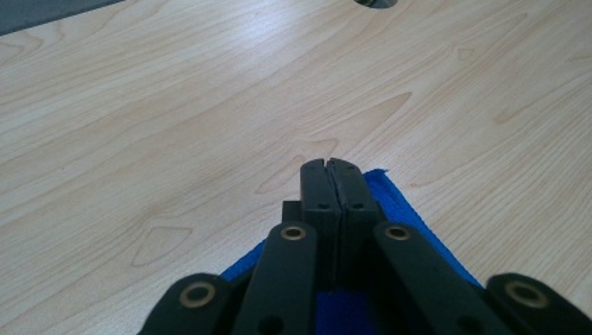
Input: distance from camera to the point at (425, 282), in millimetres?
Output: Approximately 57 mm
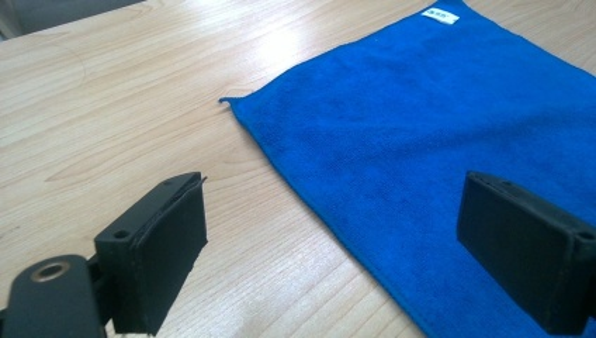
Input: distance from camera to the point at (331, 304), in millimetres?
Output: Approximately 163 mm
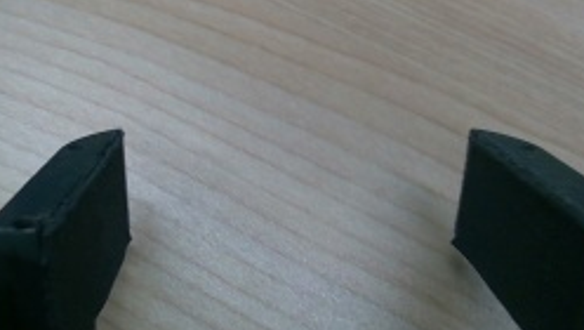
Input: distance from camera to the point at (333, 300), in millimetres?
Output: Approximately 106 mm
